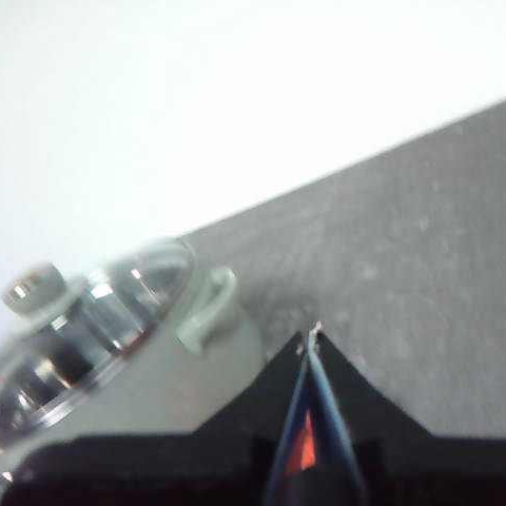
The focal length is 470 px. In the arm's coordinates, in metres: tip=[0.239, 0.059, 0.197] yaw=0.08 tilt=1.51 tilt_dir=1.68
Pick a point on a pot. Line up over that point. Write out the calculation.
Pot: pixel (132, 348)
Spot straight below the gripper: below the image
Error right in the image ≈ -0.157 m
Error up in the image ≈ 0.155 m
Image right, in the arm's axes = (cos(yaw), sin(yaw)) = (cos(0.08), sin(0.08)) = (0.997, 0.080)
Image up, in the arm's axes = (-sin(yaw), cos(yaw)) = (-0.080, 0.997)
Move = error right × image right + error up × image up = -0.157 × (0.997, 0.080) + 0.155 × (-0.080, 0.997) = (-0.169, 0.142) m
New position = tip + move = (0.239, 0.059) + (-0.169, 0.142) = (0.070, 0.201) m
Length of the move = √((-0.169)² + 0.142²) = 0.221 m
Lined up to begin with (within 0.02 m)? 0.221 ≥ 0.02, so no
